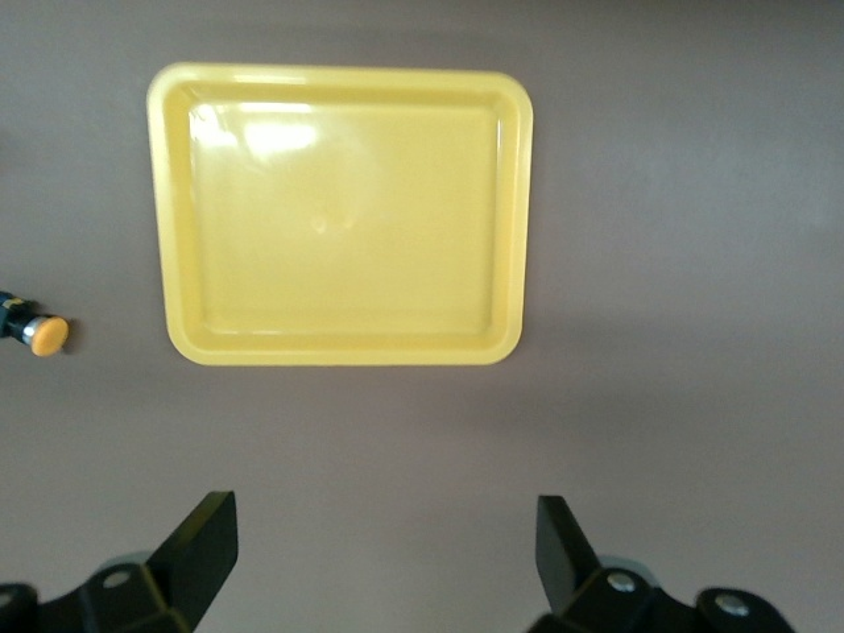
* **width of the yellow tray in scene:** 341 millimeters
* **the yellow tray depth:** 491 millimeters
